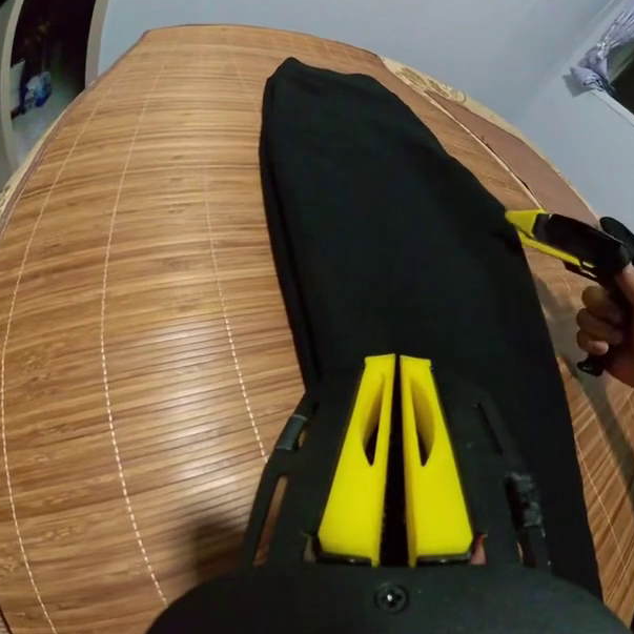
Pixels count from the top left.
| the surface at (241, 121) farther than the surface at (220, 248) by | 5.4 in |
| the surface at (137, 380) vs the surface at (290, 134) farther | the surface at (290, 134) |
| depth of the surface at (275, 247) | 9.9 in |
